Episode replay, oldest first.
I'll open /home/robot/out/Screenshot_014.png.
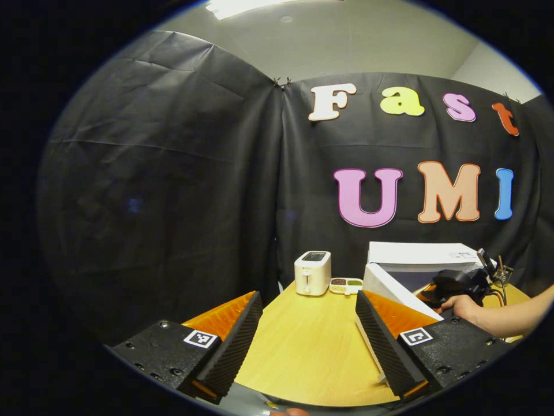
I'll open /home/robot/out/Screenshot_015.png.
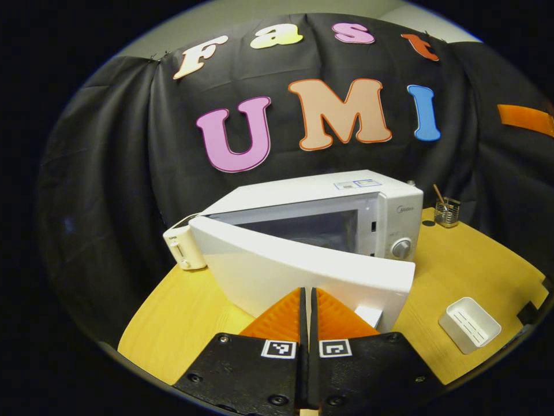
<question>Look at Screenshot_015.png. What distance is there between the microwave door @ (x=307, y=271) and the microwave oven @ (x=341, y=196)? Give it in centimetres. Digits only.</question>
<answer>17.5</answer>
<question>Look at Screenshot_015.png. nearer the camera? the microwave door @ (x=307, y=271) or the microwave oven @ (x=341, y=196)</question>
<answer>microwave door</answer>
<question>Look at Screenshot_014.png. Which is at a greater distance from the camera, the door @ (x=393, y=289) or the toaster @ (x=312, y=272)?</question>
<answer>toaster</answer>
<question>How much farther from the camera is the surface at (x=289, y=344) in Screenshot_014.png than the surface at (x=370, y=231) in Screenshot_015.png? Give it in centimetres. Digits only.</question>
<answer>6.3</answer>
